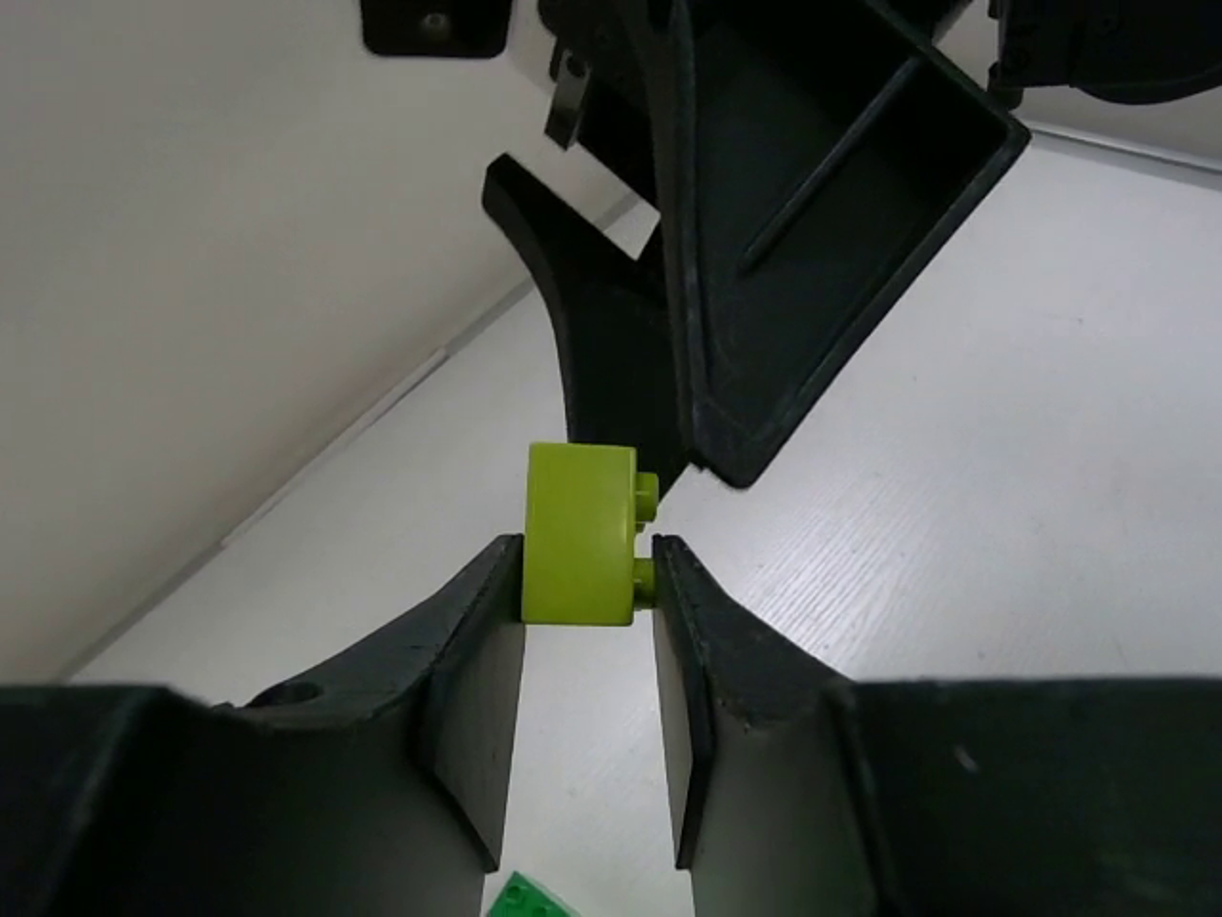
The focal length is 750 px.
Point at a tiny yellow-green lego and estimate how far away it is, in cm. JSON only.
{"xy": [587, 495], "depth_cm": 13.0}
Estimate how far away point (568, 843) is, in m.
0.39
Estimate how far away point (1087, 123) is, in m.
0.67
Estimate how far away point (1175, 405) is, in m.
0.47
